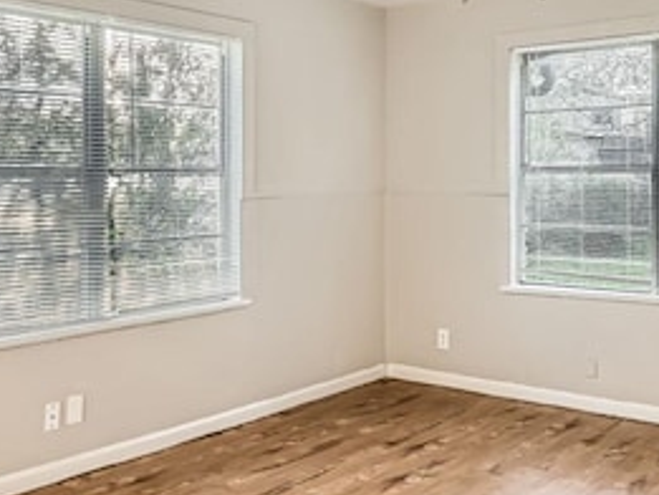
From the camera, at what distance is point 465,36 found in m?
5.38

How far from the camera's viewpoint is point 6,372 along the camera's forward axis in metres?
3.69

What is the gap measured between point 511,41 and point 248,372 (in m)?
2.49

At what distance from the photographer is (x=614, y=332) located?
492 centimetres

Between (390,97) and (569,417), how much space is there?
230cm

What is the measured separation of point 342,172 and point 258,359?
4.27ft

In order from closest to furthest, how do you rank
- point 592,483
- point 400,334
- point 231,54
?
point 592,483, point 231,54, point 400,334

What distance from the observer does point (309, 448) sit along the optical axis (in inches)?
174

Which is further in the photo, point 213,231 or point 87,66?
point 213,231

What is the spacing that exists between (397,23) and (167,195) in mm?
2167

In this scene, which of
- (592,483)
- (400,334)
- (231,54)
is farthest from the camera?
(400,334)

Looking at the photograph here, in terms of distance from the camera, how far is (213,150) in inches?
183

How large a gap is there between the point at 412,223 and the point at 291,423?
1.60m

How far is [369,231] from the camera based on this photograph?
572 cm

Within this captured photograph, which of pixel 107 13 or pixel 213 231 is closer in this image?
pixel 107 13

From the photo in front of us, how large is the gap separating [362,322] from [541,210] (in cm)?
135

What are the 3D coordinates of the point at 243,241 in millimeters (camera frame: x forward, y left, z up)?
(4789, 472, 42)

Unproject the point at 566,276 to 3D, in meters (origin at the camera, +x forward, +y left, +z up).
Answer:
(5.18, -1.40, -0.16)

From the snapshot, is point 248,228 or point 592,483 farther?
point 248,228

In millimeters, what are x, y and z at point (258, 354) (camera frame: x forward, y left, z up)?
(4929, 397, -593)

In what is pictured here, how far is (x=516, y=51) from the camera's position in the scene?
17.1 feet

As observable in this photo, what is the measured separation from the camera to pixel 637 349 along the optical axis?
15.9 ft

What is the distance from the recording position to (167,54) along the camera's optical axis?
4.34 meters
